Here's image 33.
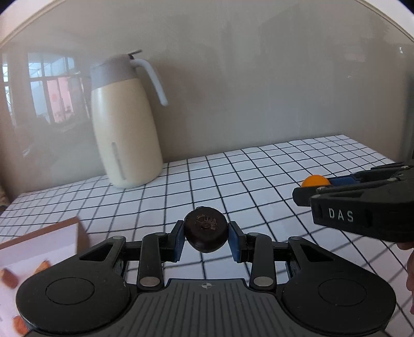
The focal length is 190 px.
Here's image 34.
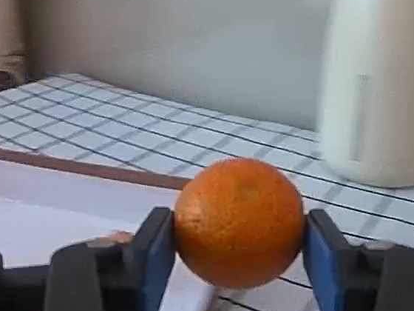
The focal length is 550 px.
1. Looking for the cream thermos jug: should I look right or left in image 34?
right
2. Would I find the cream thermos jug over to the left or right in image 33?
left
